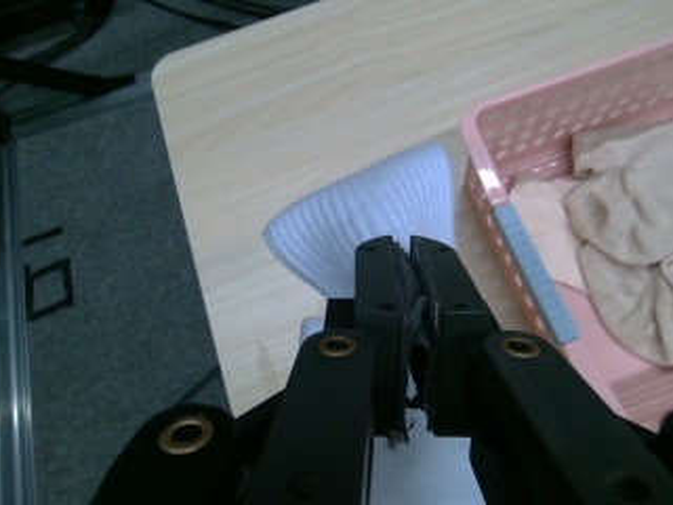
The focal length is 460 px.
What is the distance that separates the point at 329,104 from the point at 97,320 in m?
0.879

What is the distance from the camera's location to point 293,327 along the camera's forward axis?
32.4 cm

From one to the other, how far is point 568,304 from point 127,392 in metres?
0.930

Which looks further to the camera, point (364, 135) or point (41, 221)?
point (41, 221)

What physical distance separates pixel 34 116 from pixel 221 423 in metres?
1.477

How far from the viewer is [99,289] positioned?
41.80 inches

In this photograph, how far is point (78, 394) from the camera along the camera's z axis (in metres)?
0.985

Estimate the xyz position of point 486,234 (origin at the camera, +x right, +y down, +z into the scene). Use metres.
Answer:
(0.107, -0.013, 0.320)

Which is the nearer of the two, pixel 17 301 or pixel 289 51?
pixel 289 51

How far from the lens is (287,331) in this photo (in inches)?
12.73

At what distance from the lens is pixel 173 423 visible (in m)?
0.062

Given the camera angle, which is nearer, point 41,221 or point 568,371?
point 568,371

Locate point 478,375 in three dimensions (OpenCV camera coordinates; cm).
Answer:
(2.4, 2.0, 7.4)

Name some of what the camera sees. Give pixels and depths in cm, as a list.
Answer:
- ribbed cuff [373, 217]: 14.5 cm

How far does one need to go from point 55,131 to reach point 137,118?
225 millimetres

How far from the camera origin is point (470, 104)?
0.365 metres

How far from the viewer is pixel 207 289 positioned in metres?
0.342

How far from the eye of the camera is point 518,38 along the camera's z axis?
0.380m
